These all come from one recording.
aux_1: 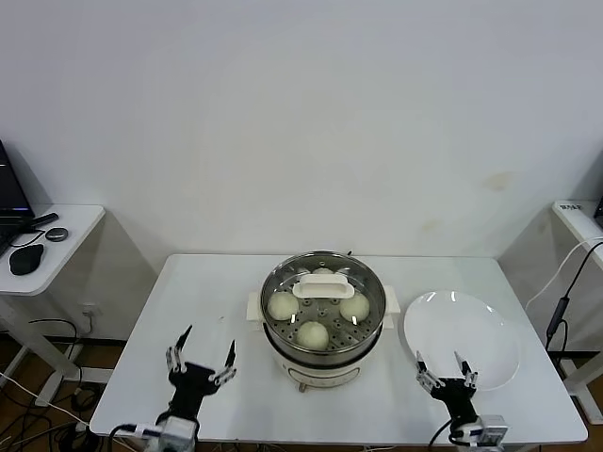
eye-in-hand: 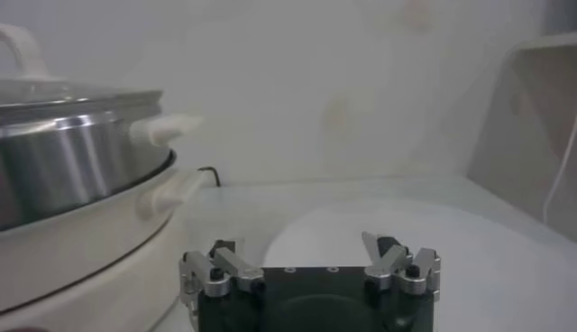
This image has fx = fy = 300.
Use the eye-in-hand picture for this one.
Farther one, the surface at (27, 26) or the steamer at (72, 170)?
the surface at (27, 26)
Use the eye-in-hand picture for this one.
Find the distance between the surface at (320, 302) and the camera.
13.9 centimeters
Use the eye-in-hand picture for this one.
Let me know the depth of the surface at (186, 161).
65.9 centimeters
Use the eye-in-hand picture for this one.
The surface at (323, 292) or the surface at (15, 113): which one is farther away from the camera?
the surface at (15, 113)
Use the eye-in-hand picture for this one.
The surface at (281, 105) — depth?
61.2 centimeters
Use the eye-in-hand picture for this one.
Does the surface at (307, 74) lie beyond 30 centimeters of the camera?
yes
